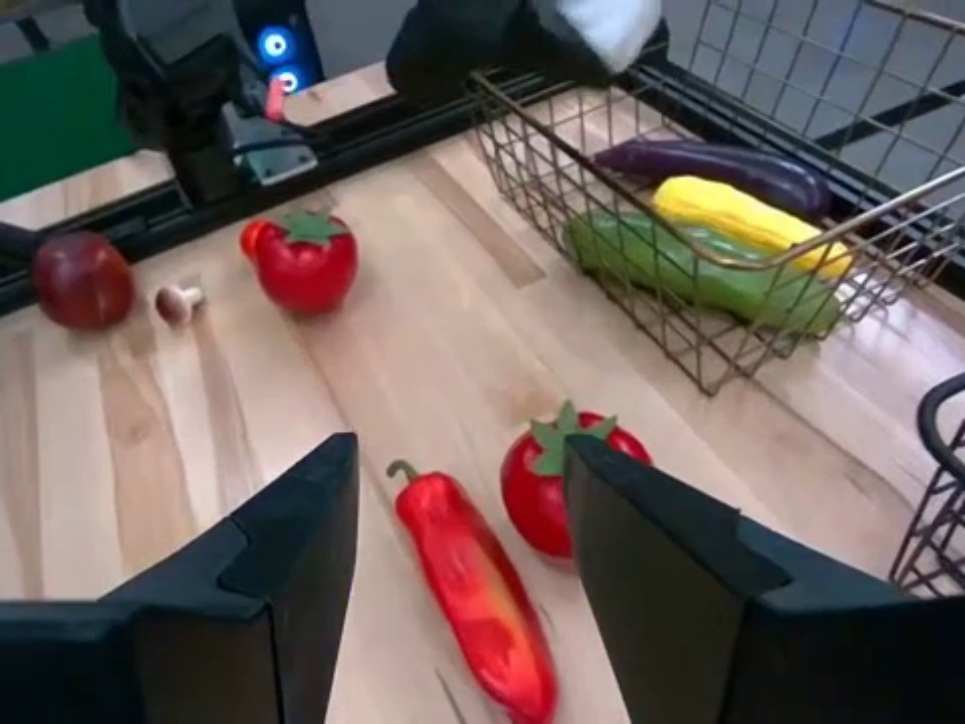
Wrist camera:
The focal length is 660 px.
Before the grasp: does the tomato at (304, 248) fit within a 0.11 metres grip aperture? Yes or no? yes
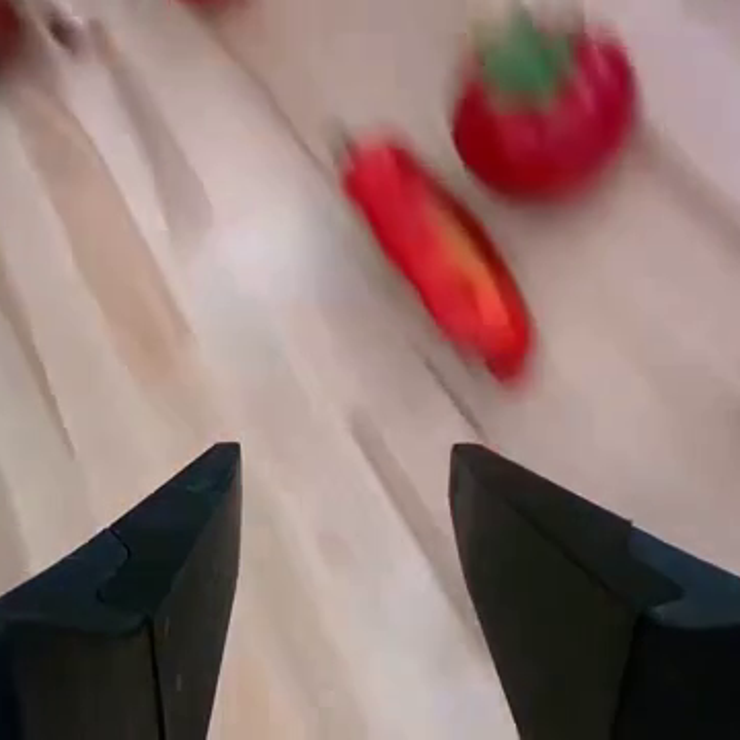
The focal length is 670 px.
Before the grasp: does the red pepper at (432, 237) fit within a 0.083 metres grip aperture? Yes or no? yes
